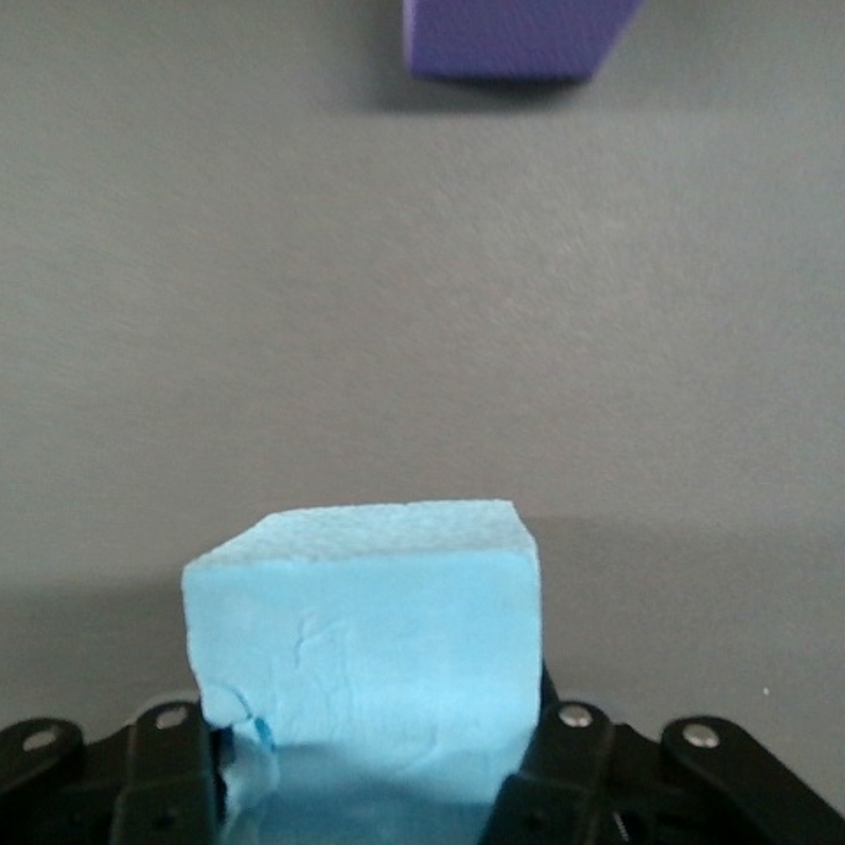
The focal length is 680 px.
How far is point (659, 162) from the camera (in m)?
0.221
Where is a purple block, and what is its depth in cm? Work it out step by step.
Pixel: (458, 39)
Endpoints: (405, 40), (613, 40)
Apparent size = 613 - 405 = 208 px
Actual size ≈ 6.1 cm
Distance = focal length * actual size / apparent size = 680 * 6.1 / 208 = 19.9 cm
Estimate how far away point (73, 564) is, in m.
0.206
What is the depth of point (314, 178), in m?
0.212
